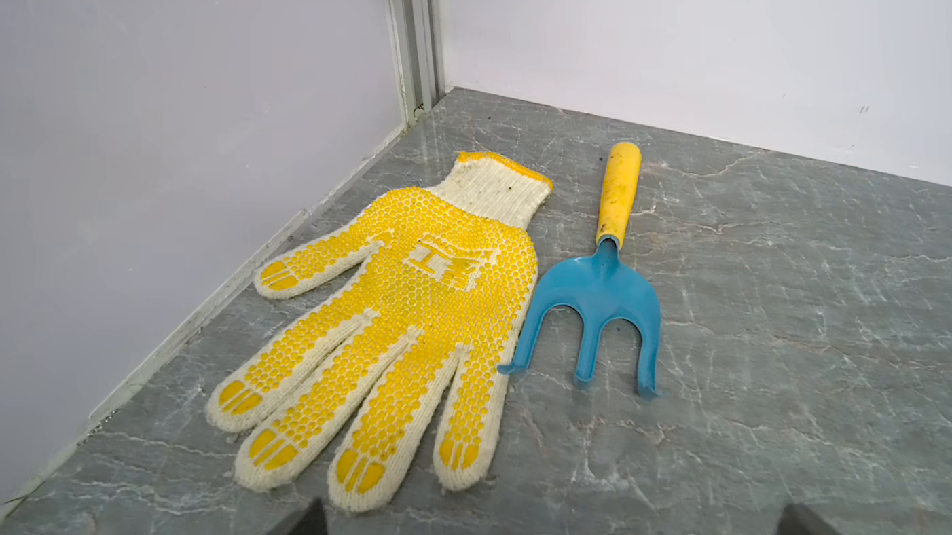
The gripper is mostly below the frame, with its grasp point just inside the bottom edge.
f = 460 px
Is the blue hand rake located at (596, 303) at a distance of less than 30 cm from the tips of the gripper fingers? (yes/no)
Yes.
How far from the camera would you say the yellow dotted glove located at (387, 324) is? Roughly is fine.
24 cm.
How far left or right of the fingertips is the yellow dotted glove located at (387, 324)? Roughly is fine.
8 cm left.
